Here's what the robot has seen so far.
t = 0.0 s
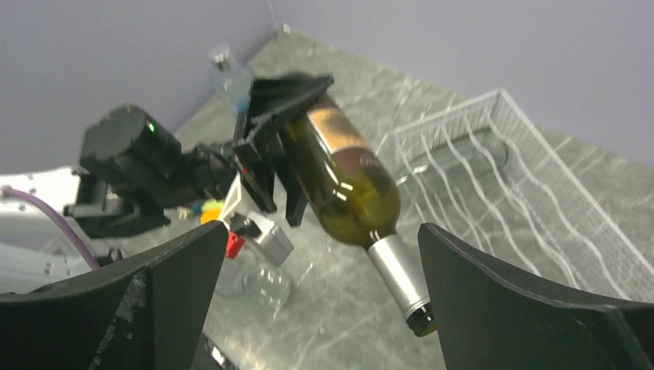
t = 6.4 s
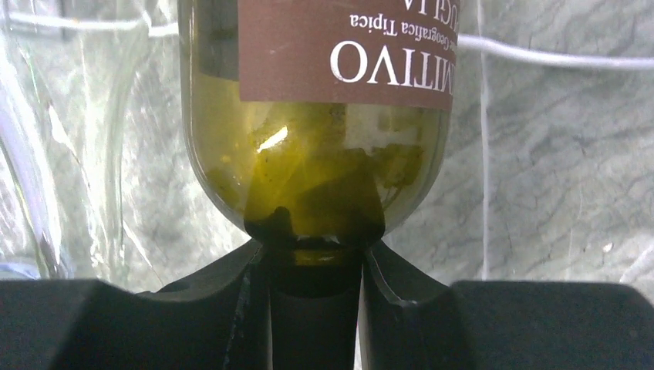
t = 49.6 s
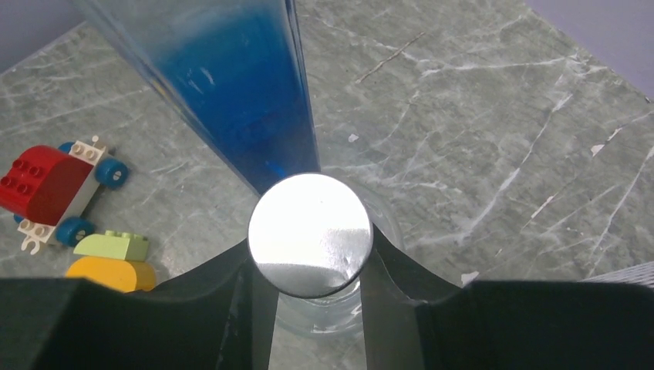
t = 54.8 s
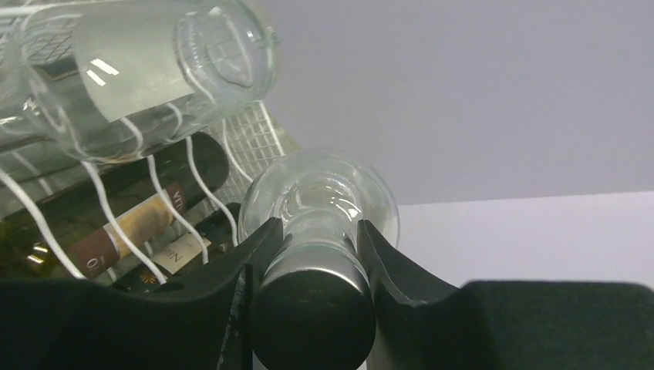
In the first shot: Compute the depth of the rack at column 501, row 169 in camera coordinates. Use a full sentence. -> The rack at column 501, row 169 sits 24.9 inches from the camera.
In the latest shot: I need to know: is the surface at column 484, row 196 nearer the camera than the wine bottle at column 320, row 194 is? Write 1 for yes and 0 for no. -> 0
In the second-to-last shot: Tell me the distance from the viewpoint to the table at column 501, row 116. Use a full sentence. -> The range from the camera to the table at column 501, row 116 is 14.0 inches.
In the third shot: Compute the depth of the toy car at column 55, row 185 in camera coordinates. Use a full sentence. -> The distance between the lens and the toy car at column 55, row 185 is 11.3 inches.
